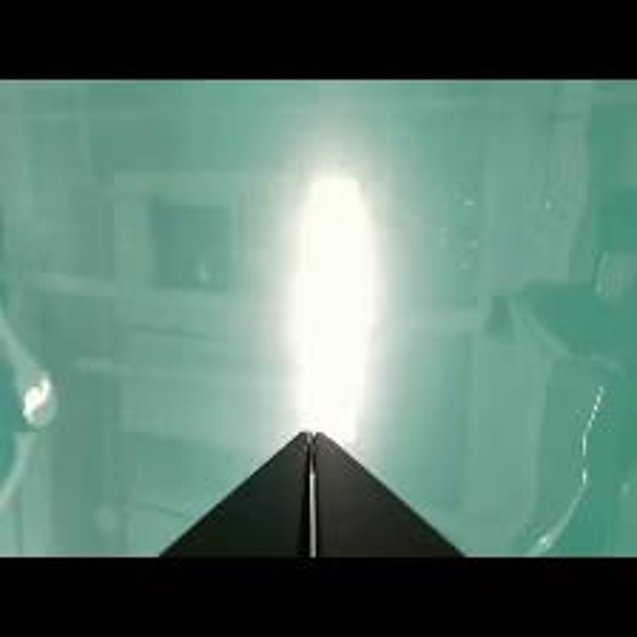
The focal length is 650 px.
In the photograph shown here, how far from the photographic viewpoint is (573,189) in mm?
281

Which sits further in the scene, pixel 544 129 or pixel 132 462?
pixel 132 462

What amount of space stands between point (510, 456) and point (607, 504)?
0.150ft

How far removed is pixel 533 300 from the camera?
295 millimetres

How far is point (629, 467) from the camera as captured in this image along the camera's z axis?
29.2 cm

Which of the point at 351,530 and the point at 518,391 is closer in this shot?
the point at 351,530

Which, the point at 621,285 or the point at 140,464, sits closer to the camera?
the point at 621,285

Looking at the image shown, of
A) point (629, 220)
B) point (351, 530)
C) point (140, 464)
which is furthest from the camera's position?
point (140, 464)

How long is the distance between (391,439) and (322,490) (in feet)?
0.681

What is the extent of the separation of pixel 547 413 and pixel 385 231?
11.4 cm

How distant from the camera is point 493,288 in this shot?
30.1cm

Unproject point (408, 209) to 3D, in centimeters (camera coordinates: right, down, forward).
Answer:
(6.3, -6.9, 31.0)

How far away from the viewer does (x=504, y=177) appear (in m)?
0.291

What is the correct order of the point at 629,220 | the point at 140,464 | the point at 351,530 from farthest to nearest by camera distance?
1. the point at 140,464
2. the point at 629,220
3. the point at 351,530

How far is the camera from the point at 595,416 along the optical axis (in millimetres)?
294

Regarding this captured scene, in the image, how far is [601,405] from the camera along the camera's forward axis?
11.50 inches

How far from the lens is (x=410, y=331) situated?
0.320 meters

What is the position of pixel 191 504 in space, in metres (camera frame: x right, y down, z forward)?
(-0.051, 0.092, 0.395)

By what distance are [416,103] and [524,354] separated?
126 millimetres

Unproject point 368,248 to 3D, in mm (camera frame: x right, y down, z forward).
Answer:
(45, -52, 321)

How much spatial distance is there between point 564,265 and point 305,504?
20.1 centimetres

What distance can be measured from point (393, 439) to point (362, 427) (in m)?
0.017

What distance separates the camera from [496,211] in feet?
0.967
